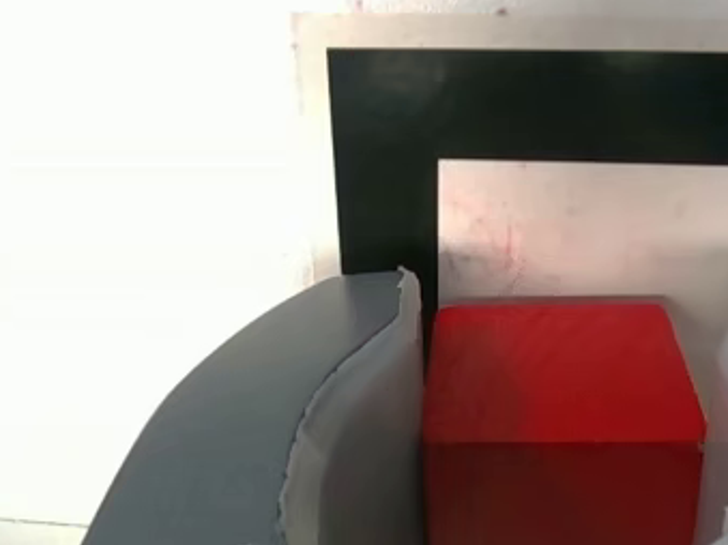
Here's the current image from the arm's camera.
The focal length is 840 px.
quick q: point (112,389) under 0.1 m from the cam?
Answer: nope
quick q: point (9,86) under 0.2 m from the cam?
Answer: yep
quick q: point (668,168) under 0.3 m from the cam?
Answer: yep
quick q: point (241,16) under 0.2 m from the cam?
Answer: yep
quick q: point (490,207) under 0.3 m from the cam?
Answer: yep
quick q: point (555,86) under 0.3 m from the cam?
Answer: yep
